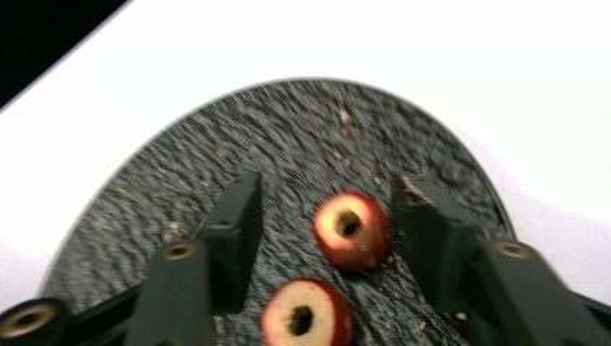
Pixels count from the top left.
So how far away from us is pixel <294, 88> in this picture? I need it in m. 0.179 m
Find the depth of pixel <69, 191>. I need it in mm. 237 mm
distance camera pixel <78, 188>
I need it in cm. 23.5 cm
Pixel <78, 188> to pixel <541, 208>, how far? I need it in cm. 28.7 cm
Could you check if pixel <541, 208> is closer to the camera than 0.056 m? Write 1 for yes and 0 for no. 0
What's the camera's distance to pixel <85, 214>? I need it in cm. 17.7 cm
